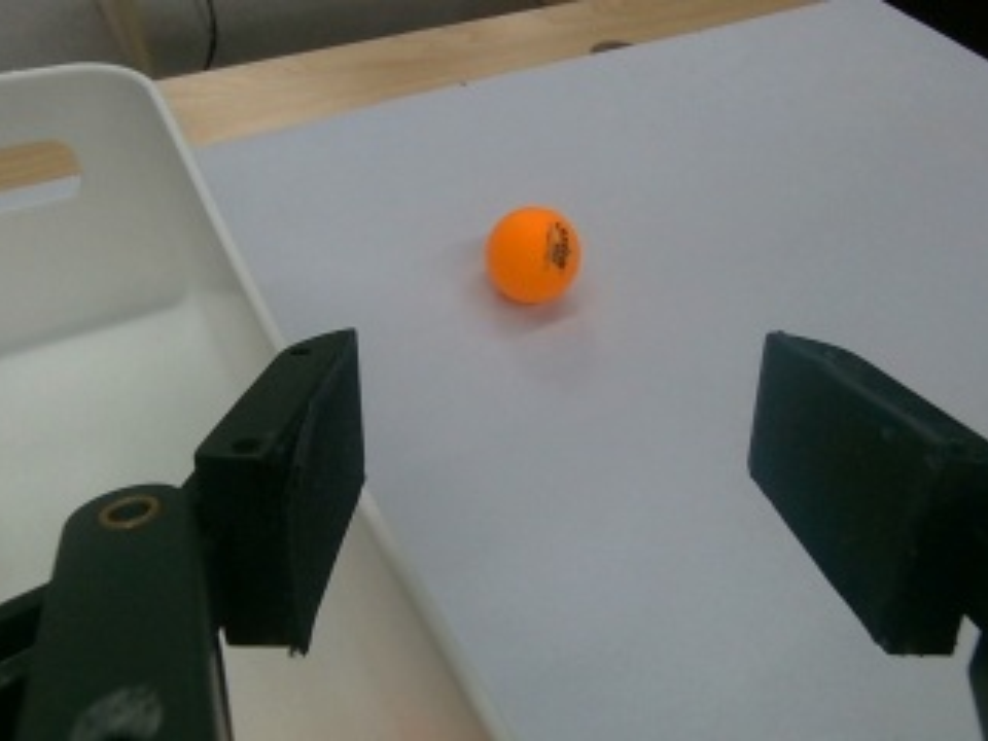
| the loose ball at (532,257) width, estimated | 3.8 cm |
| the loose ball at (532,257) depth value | 26.9 cm |
